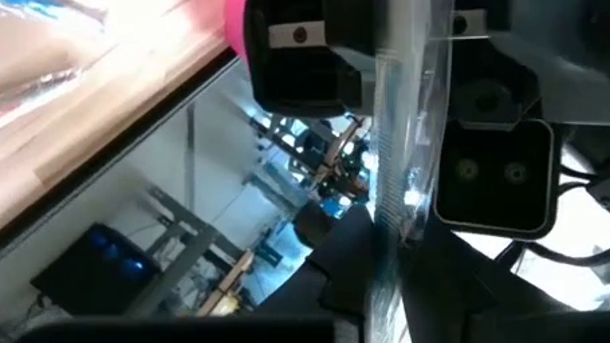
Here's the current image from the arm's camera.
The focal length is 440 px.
- the wrapped toothbrush at pixel (390, 231) camera range (m): 0.09
- 3D distance between point (510, 160) and the wrapped toothbrush at pixel (390, 231) (m): 0.10
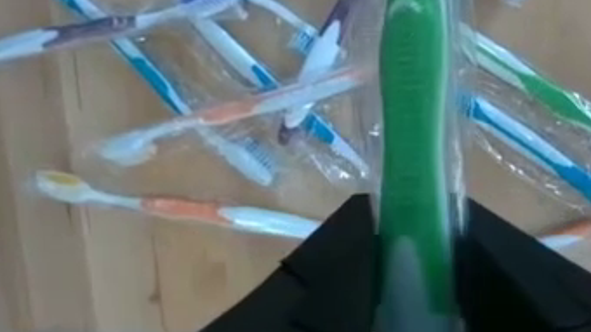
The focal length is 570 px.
- the green handle at pixel (414, 192) camera range (m): 0.09
- 3D distance between the green handle at pixel (414, 192) and point (0, 327) (m): 0.38
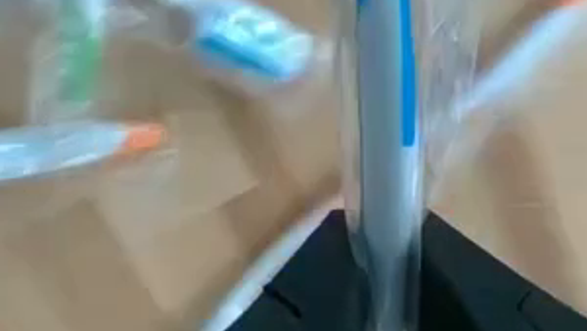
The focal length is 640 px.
- point (92, 220) camera range (m): 0.19
- 3D distance between point (87, 175) and point (24, 330) (m): 0.05
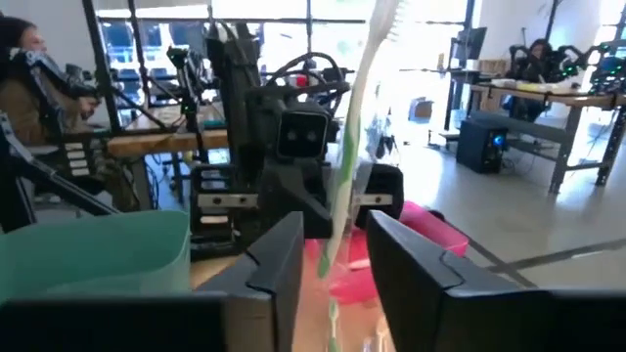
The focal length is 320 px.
- the green toothbrush at pixel (344, 177) camera range (m): 0.17
- 3D distance between point (611, 103) and the green toothbrush at pixel (344, 177) (m): 3.40
